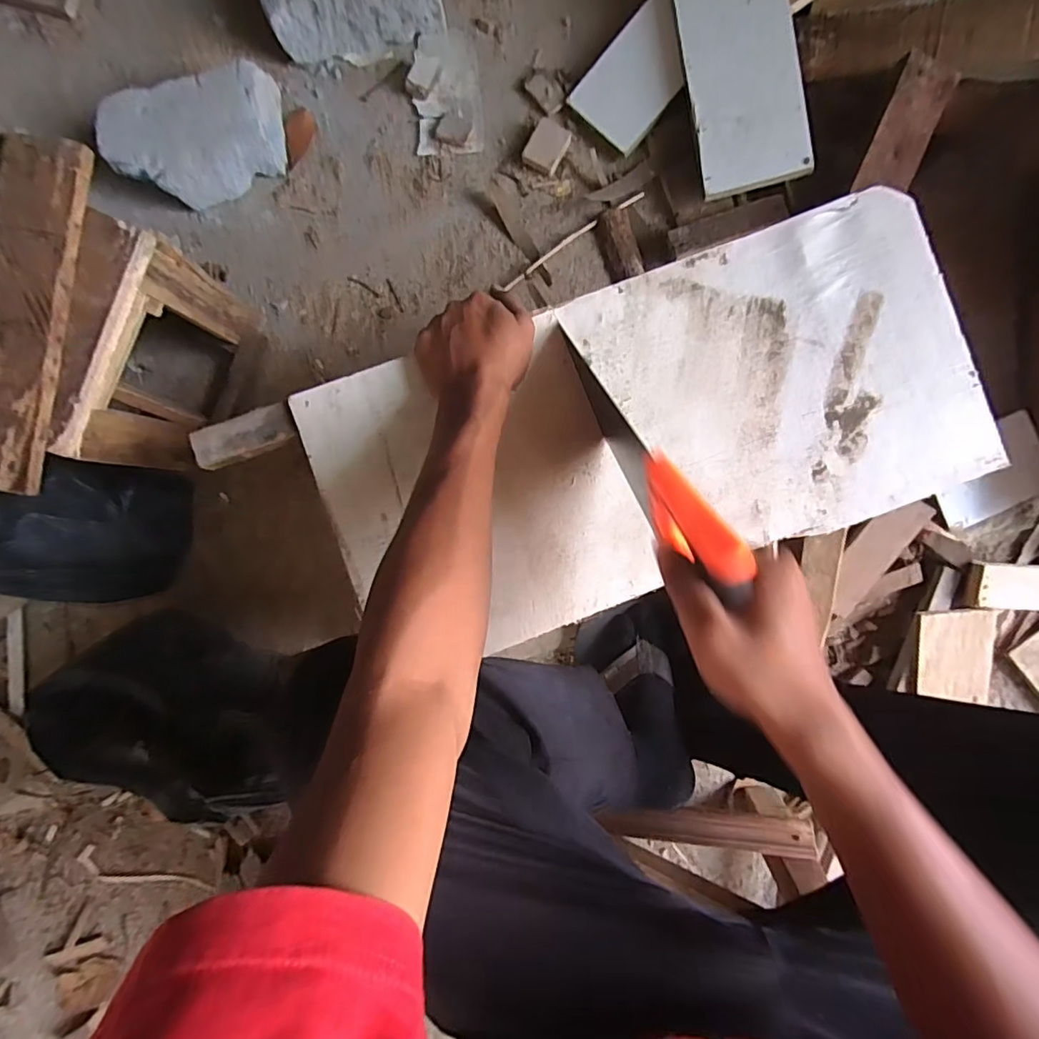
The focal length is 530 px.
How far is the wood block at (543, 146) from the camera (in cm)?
66.9
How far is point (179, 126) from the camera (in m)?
0.63
